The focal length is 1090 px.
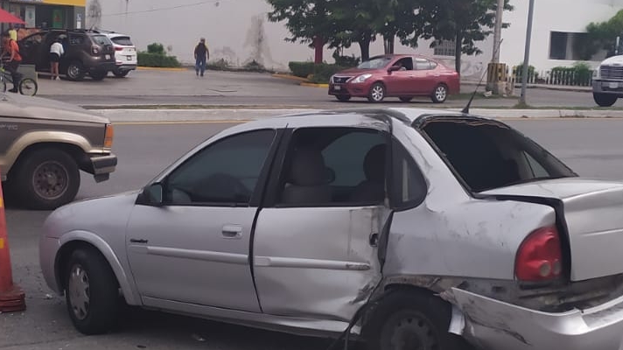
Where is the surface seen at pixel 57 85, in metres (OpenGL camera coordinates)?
(-8.54, 3.02, -36.24)

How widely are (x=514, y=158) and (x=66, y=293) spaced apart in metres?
3.08

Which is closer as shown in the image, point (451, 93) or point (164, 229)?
point (164, 229)

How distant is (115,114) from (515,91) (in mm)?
31275

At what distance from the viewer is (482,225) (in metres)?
5.43

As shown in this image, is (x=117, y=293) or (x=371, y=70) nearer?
(x=117, y=293)

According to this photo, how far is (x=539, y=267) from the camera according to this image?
528 centimetres

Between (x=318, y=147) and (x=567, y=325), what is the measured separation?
1.83 m

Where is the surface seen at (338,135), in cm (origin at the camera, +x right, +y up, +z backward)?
(15, 23, -632)

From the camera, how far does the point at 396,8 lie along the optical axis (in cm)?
4648

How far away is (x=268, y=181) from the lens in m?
6.35

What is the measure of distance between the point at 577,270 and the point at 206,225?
220 cm

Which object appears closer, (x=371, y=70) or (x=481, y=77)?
(x=371, y=70)

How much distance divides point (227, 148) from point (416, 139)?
1.31 meters

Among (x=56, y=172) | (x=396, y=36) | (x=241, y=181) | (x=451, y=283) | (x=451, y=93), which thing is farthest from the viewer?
(x=396, y=36)

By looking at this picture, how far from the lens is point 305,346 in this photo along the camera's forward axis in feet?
22.7

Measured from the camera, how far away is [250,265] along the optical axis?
6.24 metres

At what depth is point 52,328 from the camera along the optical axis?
7279 millimetres

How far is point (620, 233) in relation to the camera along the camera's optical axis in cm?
566

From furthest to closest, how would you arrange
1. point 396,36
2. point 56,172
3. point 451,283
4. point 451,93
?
point 396,36 → point 451,93 → point 56,172 → point 451,283

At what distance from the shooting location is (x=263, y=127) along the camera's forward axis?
21.5 feet

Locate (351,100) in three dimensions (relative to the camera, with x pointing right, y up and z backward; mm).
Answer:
(1293, 2451, -36023)

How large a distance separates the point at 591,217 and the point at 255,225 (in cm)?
187
